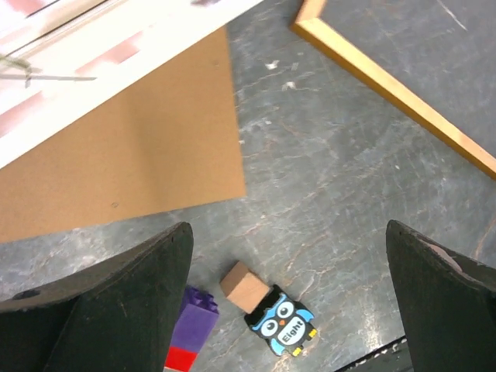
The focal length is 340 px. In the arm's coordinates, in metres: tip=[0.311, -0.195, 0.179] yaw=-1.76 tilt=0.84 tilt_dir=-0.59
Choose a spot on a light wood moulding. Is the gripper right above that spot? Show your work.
Light wood moulding: pixel (310, 27)
Where the gripper would land: (213, 187)
Gap right in the picture ≈ 0.084 m
Gap up in the picture ≈ 0.140 m
Picture right, in the arm's axes = (cos(yaw), sin(yaw)) = (cos(-1.76), sin(-1.76)) = (-0.188, -0.982)
Picture up, in the arm's axes = (-sin(yaw), cos(yaw)) = (0.982, -0.188)
Move = gap right × picture right + gap up × picture up = 0.084 × (-0.188, -0.982) + 0.140 × (0.982, -0.188) = (0.122, -0.109) m
Goal = tip + move = (0.311, -0.195) + (0.122, -0.109) = (0.433, -0.304) m
Distance to move = √(0.122² + (-0.109)²) = 0.164 m
Lined up (within 0.02 m)? 0.164 ≥ 0.02, so no
